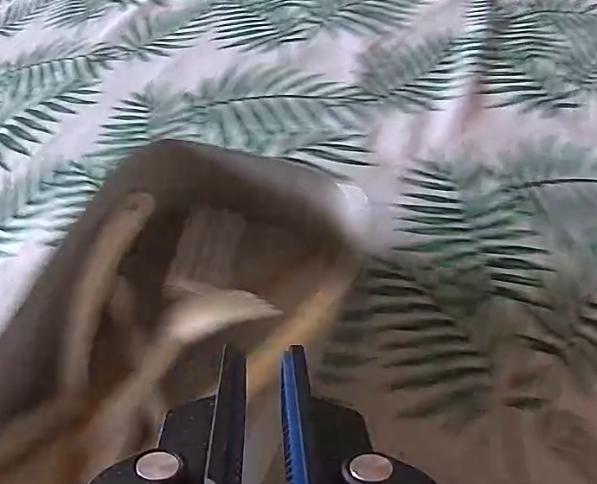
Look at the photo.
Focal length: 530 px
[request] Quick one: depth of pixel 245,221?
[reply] 26.9 centimetres.
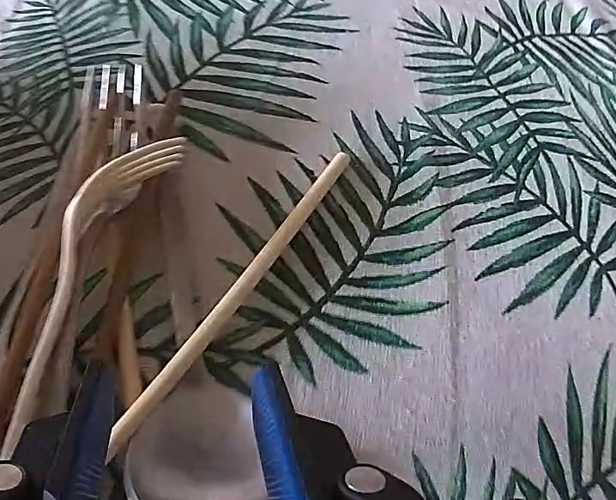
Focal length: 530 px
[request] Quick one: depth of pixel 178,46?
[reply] 22.5 centimetres.
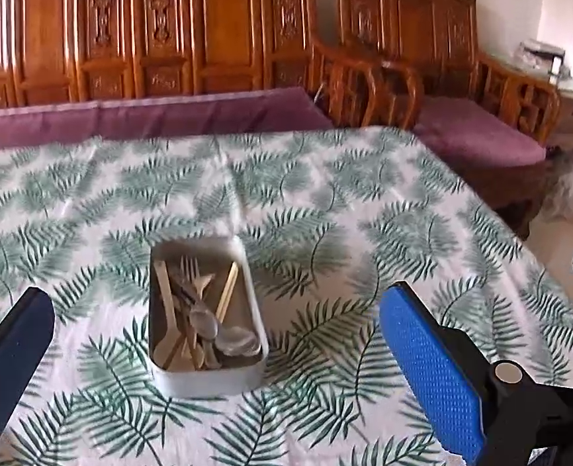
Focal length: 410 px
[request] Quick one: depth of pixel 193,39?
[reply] 134.1 centimetres.
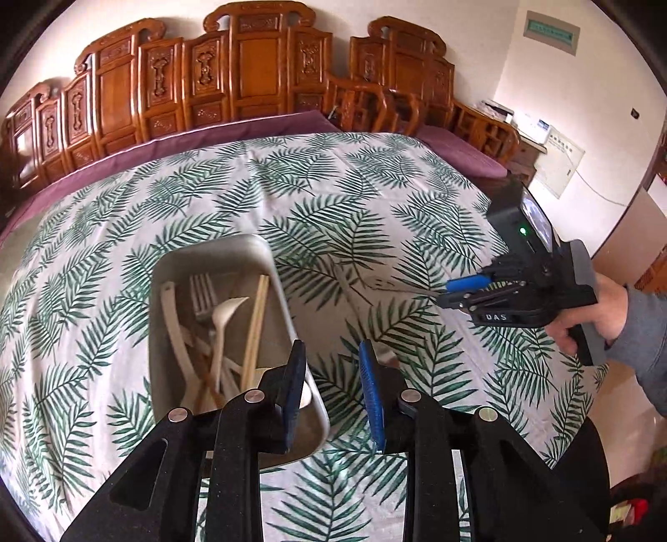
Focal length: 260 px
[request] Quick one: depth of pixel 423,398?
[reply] 7.4 centimetres.
